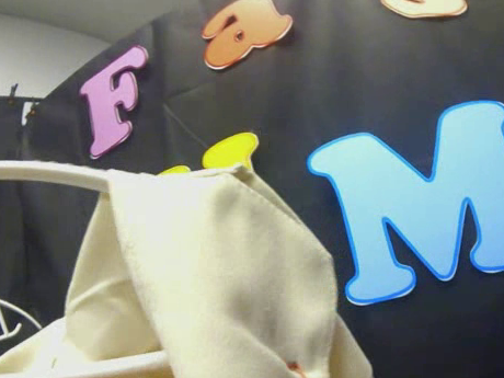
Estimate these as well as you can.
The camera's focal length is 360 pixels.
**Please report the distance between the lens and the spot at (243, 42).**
29.9 in.

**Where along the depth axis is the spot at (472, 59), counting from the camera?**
20.7 in.

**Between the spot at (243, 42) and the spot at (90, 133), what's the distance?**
19.8 in.

